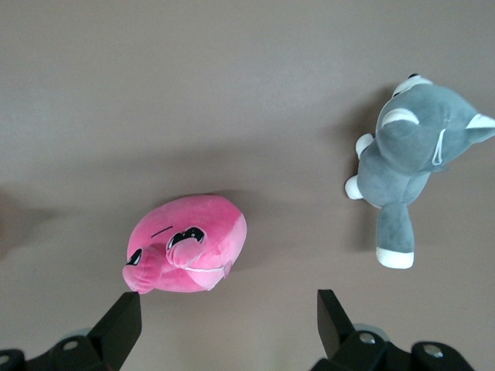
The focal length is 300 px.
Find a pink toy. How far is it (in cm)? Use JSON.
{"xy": [184, 246], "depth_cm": 34.3}
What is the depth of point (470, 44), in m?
0.47
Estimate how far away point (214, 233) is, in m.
0.40
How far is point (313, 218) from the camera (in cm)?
53.5
